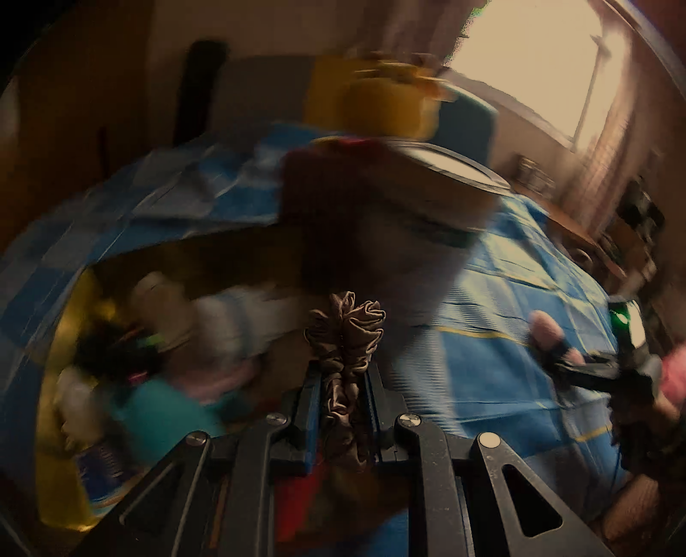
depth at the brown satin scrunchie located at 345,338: 11.6 cm
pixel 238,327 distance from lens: 16.6 cm
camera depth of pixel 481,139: 81.1 cm
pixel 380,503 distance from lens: 14.5 cm
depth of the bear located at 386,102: 20.5 cm
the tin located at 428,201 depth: 18.3 cm
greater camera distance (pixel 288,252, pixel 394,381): pixel 288,252
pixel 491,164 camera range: 112.4 cm
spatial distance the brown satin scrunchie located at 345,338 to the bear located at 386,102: 23.5 cm
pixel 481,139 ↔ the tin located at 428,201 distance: 99.1 cm
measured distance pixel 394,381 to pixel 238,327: 13.4 cm
